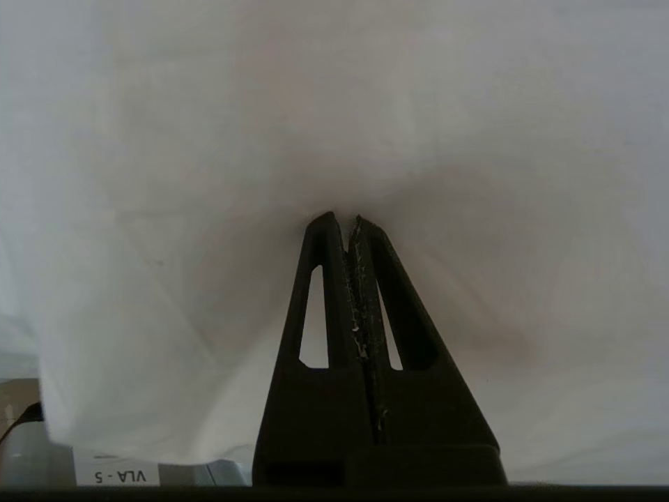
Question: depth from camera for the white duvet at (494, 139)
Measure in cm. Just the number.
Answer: 12.4

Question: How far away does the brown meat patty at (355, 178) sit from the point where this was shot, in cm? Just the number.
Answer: Not in the image.

